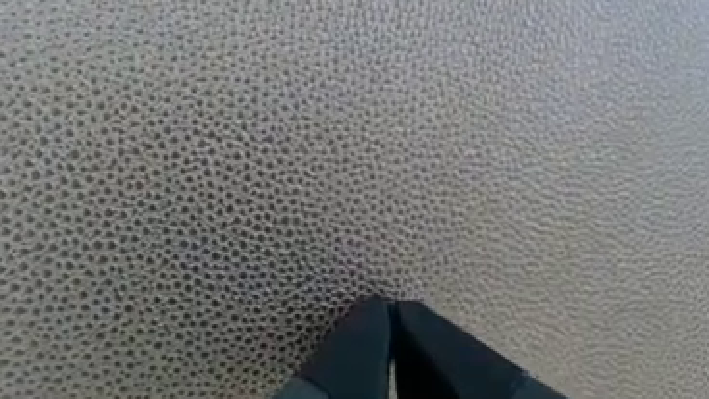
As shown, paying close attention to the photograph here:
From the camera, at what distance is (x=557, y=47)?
11.8cm

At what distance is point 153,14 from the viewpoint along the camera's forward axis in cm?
9.2

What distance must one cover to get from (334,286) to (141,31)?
5.0cm

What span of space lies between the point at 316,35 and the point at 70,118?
0.040 meters

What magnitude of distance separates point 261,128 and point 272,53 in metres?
0.012

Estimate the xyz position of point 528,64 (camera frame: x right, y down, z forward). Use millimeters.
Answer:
(32, -25, 116)

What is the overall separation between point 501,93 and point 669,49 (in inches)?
1.59

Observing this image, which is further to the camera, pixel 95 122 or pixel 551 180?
pixel 551 180

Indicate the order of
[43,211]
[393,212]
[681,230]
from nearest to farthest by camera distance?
[43,211] < [393,212] < [681,230]

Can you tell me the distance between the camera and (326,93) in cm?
10.3

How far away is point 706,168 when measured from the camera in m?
0.134

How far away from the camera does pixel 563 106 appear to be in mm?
120

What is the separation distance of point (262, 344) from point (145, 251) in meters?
0.025

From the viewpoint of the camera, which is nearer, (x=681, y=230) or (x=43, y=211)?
(x=43, y=211)

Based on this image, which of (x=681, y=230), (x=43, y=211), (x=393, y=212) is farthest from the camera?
(x=681, y=230)

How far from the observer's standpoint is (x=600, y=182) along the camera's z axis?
12.4 cm

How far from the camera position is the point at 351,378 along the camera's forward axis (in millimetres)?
73

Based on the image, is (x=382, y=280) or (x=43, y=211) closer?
(x=43, y=211)

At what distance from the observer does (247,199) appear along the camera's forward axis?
0.099 meters

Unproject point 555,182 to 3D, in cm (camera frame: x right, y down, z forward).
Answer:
(3.8, -0.3, 12.0)

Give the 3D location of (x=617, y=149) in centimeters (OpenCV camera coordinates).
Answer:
(5.2, -1.0, 12.5)

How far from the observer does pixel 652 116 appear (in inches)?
5.02

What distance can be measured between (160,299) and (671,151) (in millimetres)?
104
